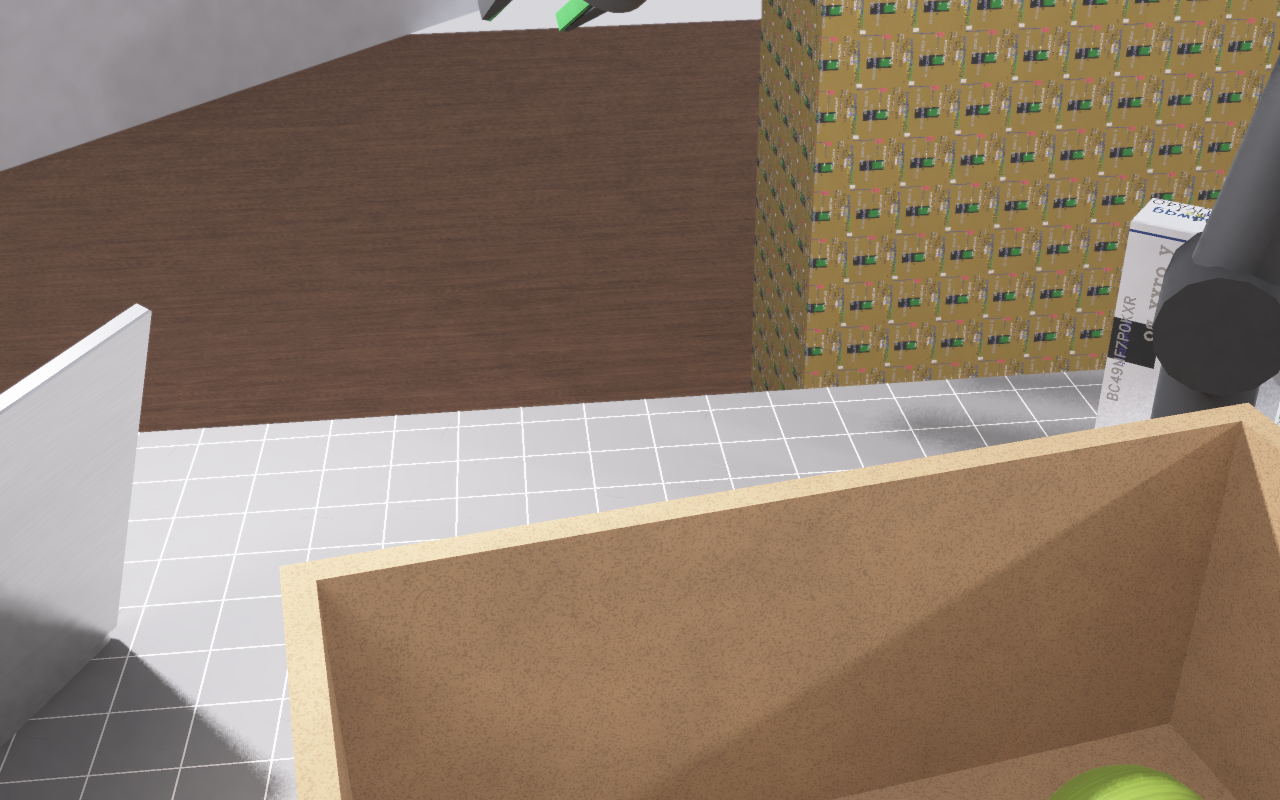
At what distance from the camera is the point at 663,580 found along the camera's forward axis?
0.523 metres

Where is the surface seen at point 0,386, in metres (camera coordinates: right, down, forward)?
(-1.230, -0.026, 2.631)

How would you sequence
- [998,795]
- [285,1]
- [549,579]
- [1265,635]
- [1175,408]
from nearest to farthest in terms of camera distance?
[549,579] < [1265,635] < [998,795] < [1175,408] < [285,1]

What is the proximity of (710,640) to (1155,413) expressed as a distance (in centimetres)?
28.6

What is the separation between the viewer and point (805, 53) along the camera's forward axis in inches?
75.55

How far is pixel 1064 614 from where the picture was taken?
592mm

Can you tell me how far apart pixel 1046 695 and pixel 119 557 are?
17.75 inches

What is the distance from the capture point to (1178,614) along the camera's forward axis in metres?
0.612

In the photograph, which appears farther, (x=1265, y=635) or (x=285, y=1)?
(x=285, y=1)

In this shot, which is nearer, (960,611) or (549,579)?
(549,579)

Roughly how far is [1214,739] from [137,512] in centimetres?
60.2

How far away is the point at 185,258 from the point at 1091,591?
286.8cm

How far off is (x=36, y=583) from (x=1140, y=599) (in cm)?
49.0

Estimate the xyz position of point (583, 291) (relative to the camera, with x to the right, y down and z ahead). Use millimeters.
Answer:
(-122, -235, 2958)

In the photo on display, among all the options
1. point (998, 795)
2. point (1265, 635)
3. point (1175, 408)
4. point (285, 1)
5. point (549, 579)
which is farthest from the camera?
point (285, 1)

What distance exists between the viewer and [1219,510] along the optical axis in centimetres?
58.7

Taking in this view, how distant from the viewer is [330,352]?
107.52 inches

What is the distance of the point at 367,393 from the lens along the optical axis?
8.481ft

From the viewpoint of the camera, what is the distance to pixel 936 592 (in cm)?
56.5

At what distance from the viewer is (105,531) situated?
2.146 feet

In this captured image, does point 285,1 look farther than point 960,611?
Yes

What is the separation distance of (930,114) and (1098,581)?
139.4cm

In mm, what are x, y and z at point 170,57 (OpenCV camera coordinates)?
(-1376, -1004, 4007)
